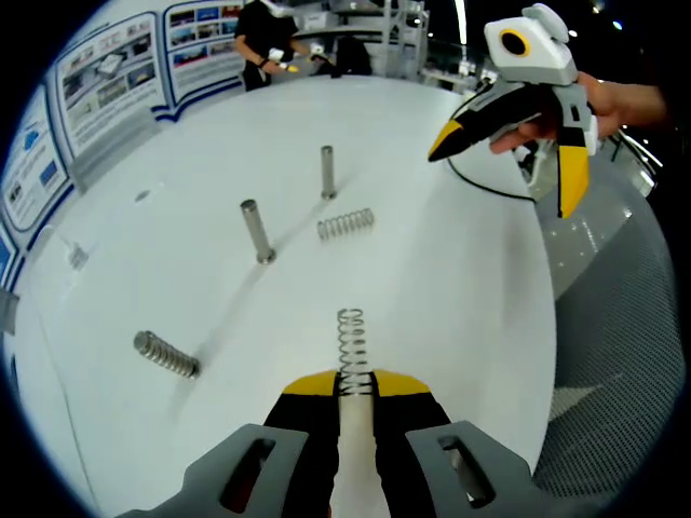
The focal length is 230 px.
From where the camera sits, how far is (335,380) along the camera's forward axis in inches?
3.69

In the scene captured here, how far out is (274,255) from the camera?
0.622ft

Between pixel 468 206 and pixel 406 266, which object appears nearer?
pixel 406 266

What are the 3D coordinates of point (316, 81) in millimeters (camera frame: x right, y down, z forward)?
(-180, -1002, 953)

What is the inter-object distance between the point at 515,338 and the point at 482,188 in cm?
22.1

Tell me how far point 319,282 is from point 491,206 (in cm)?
23.8

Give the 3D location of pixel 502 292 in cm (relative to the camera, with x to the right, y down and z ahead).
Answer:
(13.7, 2.6, 17.1)

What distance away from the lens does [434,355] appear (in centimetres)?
14.1

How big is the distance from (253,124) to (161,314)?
18.48 inches

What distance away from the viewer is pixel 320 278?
0.579 ft

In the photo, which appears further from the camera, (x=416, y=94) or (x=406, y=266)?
(x=416, y=94)

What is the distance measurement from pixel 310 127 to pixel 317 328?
1.300 feet

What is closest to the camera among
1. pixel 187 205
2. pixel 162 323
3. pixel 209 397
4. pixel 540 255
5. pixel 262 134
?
pixel 209 397

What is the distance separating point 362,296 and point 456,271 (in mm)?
87

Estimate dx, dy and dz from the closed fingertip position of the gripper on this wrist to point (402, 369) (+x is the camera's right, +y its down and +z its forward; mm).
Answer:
(30, 10, 19)

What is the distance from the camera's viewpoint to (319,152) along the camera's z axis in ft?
1.026

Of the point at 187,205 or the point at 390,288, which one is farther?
the point at 187,205

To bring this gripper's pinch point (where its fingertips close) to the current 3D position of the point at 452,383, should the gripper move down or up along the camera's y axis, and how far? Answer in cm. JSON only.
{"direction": "down", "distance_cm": 2.2}

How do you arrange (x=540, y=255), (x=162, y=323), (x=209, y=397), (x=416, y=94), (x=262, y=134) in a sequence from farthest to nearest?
(x=416, y=94) > (x=262, y=134) > (x=540, y=255) > (x=162, y=323) > (x=209, y=397)

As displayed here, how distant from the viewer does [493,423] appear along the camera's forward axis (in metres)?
0.106

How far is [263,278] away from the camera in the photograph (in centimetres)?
17.5

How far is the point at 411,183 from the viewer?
0.265 meters

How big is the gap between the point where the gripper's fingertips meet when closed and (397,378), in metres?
0.031

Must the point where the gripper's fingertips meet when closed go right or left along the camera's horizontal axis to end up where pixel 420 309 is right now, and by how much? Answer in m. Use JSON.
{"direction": "right", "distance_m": 0.049}

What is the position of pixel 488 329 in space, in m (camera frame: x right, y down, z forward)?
(0.109, 0.051, 0.151)

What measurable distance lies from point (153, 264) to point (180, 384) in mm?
138

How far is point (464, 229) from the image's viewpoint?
0.218 metres
